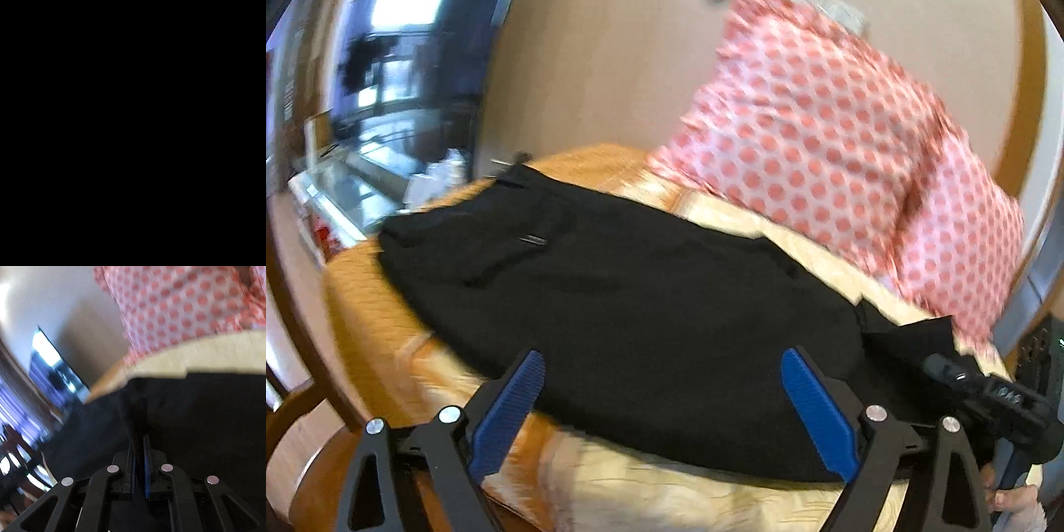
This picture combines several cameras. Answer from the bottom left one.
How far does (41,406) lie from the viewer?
284.9cm

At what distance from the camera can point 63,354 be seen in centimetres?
104.6

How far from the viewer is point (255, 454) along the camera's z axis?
0.276 feet

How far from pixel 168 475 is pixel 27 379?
3.505 metres

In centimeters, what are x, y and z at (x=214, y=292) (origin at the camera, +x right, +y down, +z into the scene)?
(18.9, -25.7, 24.0)

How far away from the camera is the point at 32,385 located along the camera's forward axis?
8.829 feet

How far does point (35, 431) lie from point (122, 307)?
12.825ft

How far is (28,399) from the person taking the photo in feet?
8.911

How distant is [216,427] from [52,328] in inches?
45.32

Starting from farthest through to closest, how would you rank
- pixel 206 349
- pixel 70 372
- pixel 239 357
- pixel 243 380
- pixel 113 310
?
1. pixel 70 372
2. pixel 113 310
3. pixel 206 349
4. pixel 239 357
5. pixel 243 380

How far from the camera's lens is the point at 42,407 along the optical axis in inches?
112.47

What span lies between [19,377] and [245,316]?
3.624 meters

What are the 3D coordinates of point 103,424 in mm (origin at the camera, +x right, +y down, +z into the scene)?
(-57, 49, 282)

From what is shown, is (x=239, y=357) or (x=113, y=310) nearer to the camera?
(x=239, y=357)

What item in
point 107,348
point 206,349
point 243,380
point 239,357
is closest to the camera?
point 243,380

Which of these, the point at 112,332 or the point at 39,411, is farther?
the point at 39,411

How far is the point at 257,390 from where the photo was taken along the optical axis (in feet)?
0.403

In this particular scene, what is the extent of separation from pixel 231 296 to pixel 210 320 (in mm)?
89

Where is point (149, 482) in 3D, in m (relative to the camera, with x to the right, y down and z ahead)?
(0.008, 0.044, 0.068)

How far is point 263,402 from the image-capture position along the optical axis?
0.108 meters

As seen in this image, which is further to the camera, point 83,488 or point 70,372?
point 70,372

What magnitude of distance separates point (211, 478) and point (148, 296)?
1.481 ft

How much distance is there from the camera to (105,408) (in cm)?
33.3
